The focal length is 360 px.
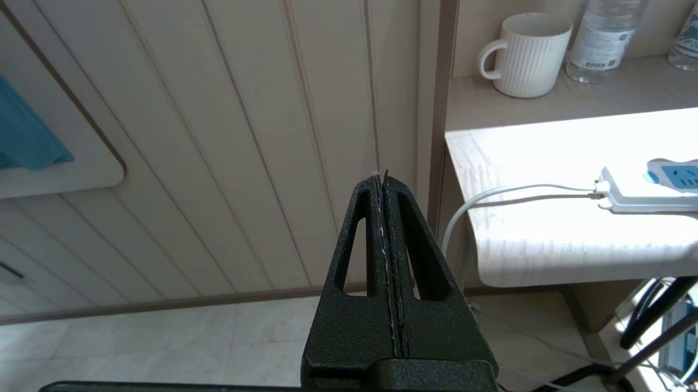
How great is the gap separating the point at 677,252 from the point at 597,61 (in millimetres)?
296

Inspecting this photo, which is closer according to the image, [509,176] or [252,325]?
[509,176]

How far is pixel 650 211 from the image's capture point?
366mm

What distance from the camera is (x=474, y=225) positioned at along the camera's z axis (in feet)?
1.260

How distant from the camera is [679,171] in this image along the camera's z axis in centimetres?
36.8

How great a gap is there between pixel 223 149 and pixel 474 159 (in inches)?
19.56

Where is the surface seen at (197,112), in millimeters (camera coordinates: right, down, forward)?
(-282, -165, 655)

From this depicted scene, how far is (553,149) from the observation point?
1.466 ft

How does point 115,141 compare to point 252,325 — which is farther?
point 252,325

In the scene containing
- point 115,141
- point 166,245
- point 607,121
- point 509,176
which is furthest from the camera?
point 166,245

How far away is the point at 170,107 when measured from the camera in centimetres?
64.5

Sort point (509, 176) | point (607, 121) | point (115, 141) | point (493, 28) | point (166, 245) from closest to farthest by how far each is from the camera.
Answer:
1. point (509, 176)
2. point (607, 121)
3. point (493, 28)
4. point (115, 141)
5. point (166, 245)

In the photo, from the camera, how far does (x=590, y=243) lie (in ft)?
1.193

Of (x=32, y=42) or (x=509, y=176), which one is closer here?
(x=509, y=176)

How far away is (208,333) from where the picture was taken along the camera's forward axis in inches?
42.06

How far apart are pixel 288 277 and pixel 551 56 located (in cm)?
85.8

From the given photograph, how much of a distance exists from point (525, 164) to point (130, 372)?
117.9cm

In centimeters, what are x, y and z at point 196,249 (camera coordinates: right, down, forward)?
(-41.0, 12.9, 94.6)

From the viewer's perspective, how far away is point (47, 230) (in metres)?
0.869

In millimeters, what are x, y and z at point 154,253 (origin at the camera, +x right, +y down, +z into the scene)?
(-525, 140, 949)

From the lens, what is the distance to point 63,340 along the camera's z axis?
1.142 metres

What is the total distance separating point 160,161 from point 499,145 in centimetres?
64.4

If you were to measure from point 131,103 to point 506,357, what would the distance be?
105.6 cm
